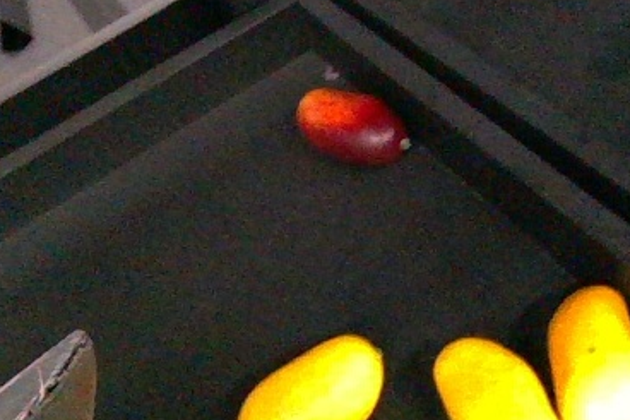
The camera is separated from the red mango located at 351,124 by 63 cm.
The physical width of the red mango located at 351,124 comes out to 7 cm.
